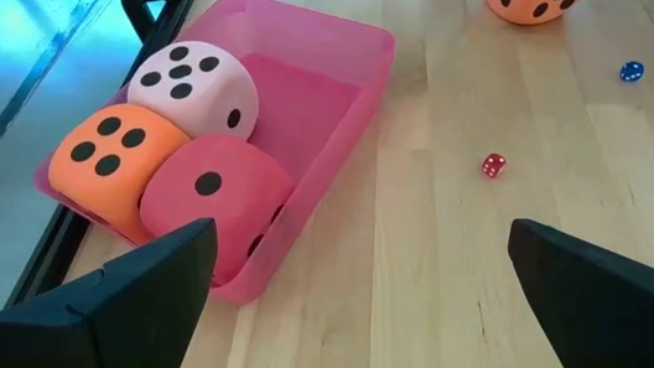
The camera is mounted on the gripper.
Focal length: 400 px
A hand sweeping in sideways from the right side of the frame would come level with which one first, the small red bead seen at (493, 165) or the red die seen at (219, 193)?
The small red bead.
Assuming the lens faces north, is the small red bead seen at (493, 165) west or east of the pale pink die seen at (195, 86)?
East.
